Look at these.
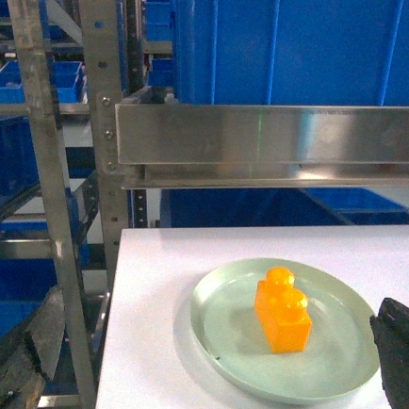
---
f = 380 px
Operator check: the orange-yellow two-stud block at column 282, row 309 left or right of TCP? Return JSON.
{"answer": "right"}

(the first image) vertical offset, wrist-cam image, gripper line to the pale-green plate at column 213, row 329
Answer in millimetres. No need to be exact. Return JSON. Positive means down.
{"down_mm": 191}

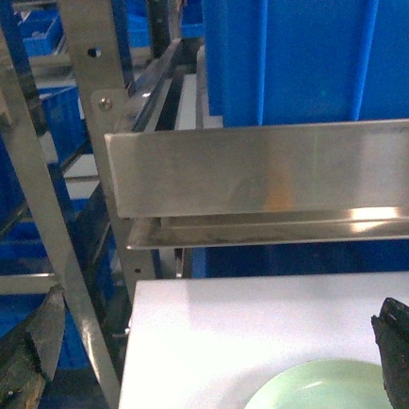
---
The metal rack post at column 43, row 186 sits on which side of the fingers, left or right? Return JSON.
{"answer": "left"}

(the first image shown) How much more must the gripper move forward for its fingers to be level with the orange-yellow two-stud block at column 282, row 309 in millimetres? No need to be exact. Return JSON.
{"answer_mm": 171}

